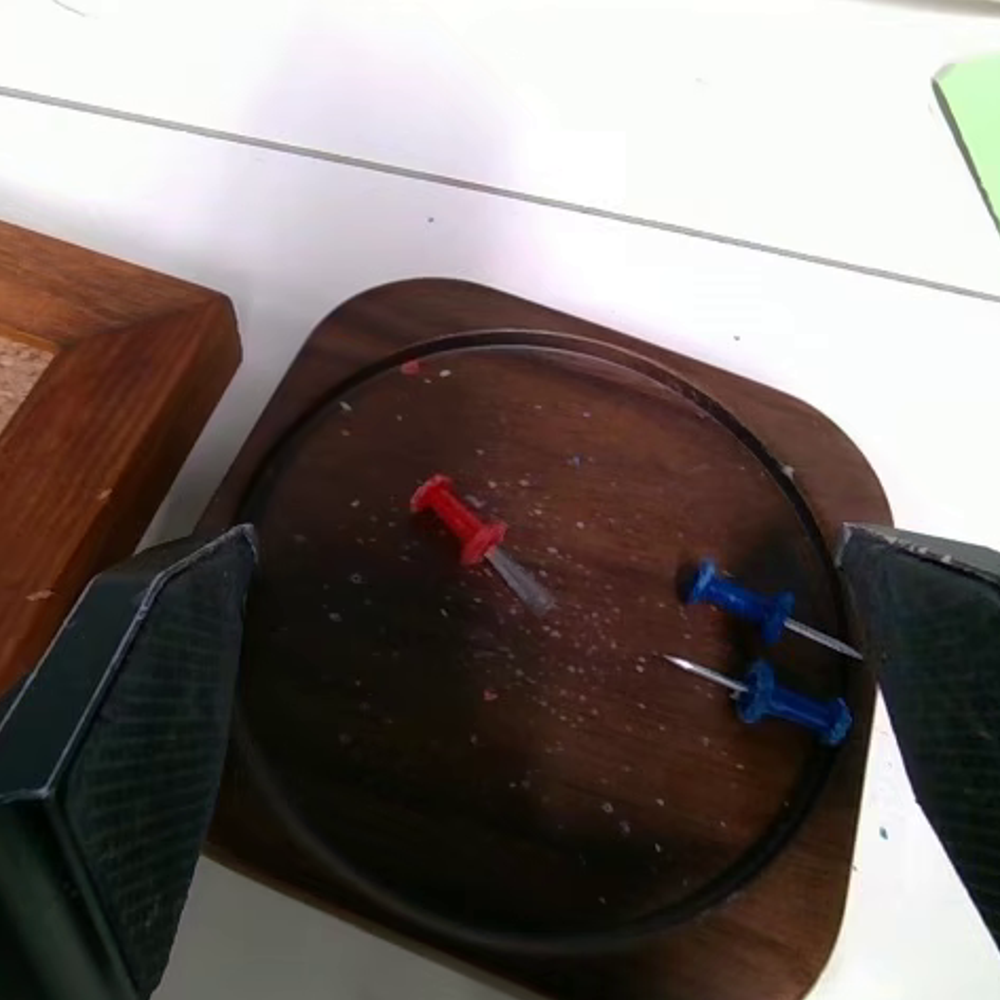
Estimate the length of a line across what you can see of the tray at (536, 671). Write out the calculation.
Actual size ≈ 9.7 cm
Edges: (440, 956), (648, 345)
Apparent size = √((648 − 440)² + (956 − 345)²) = 645 px
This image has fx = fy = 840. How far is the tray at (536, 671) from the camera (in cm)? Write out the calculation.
Distance = focal length × actual size / apparent size = 840 × 9.7 / 645 = 12.6 cm
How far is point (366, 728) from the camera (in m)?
0.11
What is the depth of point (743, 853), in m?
0.10
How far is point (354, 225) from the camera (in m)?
0.16
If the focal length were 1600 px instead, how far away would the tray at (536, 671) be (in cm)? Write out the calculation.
Distance = focal length × actual size / apparent size = 1600 × 9.7 / 645 = 24.1 cm
